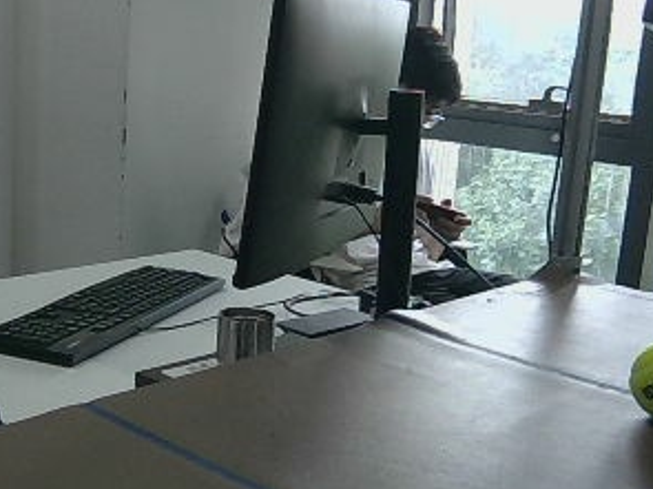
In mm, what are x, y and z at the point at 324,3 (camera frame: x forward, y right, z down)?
(1121, -3, -260)

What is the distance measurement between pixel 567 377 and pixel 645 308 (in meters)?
0.34

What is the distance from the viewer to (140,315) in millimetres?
1351

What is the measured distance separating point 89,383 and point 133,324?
20.8cm

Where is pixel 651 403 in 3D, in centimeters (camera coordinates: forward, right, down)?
(86.1, 26.6, 13.1)

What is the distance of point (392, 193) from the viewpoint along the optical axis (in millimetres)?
1238

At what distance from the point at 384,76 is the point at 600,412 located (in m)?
0.65

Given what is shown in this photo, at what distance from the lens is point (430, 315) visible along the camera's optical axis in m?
1.14

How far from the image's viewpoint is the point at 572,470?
2.476ft

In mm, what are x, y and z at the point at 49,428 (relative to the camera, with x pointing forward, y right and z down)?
(742, -203, 135)

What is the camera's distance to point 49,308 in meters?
1.35

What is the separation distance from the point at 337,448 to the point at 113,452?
163 mm

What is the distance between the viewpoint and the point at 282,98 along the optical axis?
103.3 centimetres

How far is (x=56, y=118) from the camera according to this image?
101.03 inches

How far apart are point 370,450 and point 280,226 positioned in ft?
1.29

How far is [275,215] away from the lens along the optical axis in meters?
1.08

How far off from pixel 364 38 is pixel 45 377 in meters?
0.56

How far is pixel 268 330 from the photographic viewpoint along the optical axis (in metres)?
1.01
